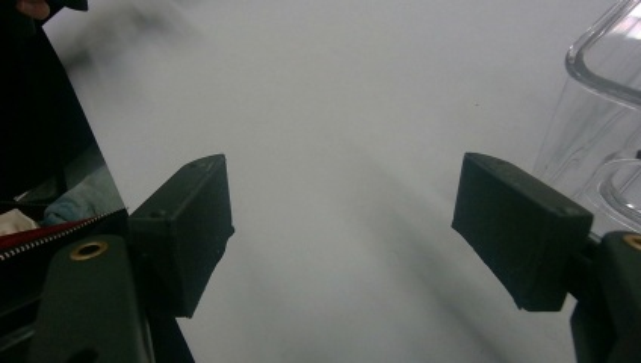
- Tell me the distance from the viewpoint to the spot at pixel column 545, row 248. Roughly is fine. Use a full sentence.
- The image puts the spot at pixel column 545, row 248 at a depth of 71 mm.
- distance camera the spot at pixel column 476, row 65
Roughly is fine. Use a full sentence.
- The distance between the lens and the spot at pixel column 476, row 65 is 178 mm.
- Which of the two, the spot at pixel column 484, row 230 or the spot at pixel column 408, row 348, is further from the camera? Use a full sentence.
- Of the spot at pixel column 484, row 230 and the spot at pixel column 408, row 348, the one sitting further away is the spot at pixel column 408, row 348.
- Please tell me whether the spot at pixel column 511, row 301 or the spot at pixel column 387, row 277 is farther from the camera. Use a full sentence.
- Of the pair the spot at pixel column 511, row 301 and the spot at pixel column 387, row 277, the one farther out is the spot at pixel column 387, row 277.
- Need depth of the spot at pixel column 404, row 318 from the camera. Roughly is fine. Use a full sentence.
- The image puts the spot at pixel column 404, row 318 at a depth of 134 mm.
- I'd like to know the distance between the spot at pixel column 404, row 318 and the spot at pixel column 484, row 230. Roughly is fine. Reply in plain English.
- Straight-line distance, the spot at pixel column 404, row 318 to the spot at pixel column 484, row 230: 61 mm.
